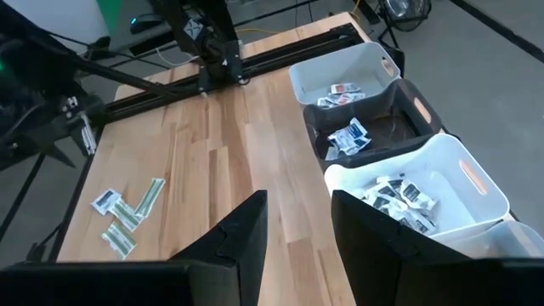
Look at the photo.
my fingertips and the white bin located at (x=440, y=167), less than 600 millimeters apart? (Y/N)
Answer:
Y
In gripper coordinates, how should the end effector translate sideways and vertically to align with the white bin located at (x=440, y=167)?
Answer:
246 millimeters to the right, then 116 millimeters down
